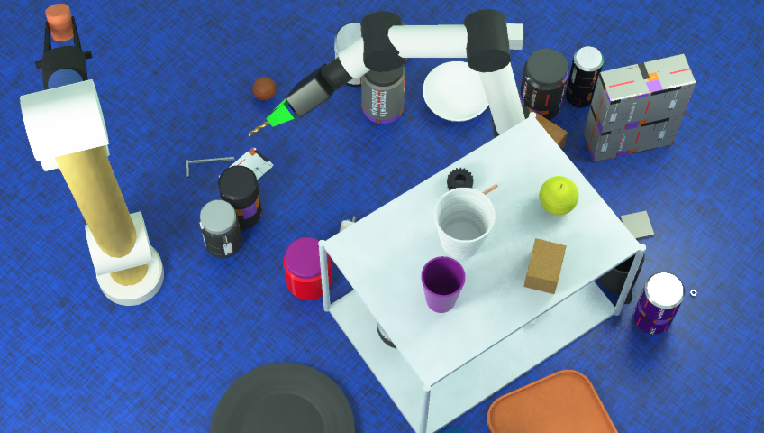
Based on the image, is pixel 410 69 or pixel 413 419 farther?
pixel 410 69

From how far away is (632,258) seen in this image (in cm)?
250.9

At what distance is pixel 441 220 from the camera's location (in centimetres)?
223.3

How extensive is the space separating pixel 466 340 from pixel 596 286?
0.407 meters

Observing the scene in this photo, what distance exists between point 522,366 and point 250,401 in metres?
0.459

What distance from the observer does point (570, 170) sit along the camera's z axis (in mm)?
2316

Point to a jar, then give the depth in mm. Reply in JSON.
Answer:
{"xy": [383, 95], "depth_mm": 2560}

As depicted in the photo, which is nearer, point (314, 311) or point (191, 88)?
point (314, 311)

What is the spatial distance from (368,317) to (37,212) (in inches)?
24.34

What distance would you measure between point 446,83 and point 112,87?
0.616m

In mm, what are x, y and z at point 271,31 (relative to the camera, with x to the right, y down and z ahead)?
(-208, -348, 2744)

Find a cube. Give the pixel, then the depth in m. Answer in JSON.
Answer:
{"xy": [515, 35], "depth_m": 2.701}

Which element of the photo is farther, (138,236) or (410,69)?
(410,69)

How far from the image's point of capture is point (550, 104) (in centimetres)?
260.2

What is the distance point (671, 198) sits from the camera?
2594mm

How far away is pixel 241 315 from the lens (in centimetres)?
249.3

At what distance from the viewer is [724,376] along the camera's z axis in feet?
8.034

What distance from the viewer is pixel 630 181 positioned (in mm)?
2609

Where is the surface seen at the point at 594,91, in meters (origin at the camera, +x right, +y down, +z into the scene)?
(0.383, -0.225, 2.635)
